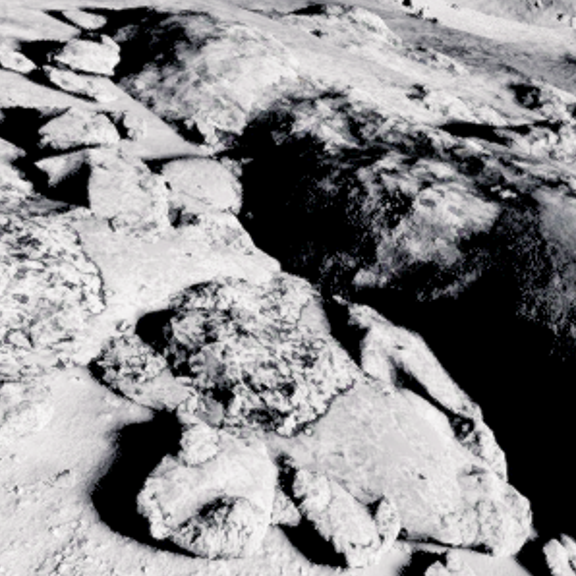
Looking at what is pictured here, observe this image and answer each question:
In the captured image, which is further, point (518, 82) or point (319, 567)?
point (518, 82)

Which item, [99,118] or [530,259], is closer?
[530,259]

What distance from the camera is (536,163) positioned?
1056 centimetres

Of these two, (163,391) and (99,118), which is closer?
(163,391)

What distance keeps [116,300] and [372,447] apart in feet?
7.82

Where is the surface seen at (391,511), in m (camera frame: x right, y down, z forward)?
(0.81, 1.68, 4.72)

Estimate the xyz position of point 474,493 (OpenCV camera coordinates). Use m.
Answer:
(1.59, 1.74, 5.12)

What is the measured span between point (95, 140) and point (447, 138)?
18.2ft

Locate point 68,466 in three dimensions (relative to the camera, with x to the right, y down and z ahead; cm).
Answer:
(-134, 112, 436)

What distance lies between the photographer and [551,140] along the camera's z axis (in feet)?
57.1

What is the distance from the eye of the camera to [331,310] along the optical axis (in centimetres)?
662

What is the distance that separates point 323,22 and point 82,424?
32264mm

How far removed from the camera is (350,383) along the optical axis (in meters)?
5.51

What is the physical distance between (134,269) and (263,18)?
83.2 ft

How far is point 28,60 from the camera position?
8844mm

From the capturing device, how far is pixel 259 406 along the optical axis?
503 cm

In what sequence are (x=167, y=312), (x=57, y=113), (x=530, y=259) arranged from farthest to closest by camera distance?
(x=57, y=113) → (x=530, y=259) → (x=167, y=312)

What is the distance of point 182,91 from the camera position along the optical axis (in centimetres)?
995

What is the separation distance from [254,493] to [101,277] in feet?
7.21

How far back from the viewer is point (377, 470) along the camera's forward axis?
4.88 meters

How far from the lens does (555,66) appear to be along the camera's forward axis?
5800 centimetres

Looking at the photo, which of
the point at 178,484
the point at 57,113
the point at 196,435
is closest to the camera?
the point at 178,484

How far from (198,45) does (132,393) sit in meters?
7.53
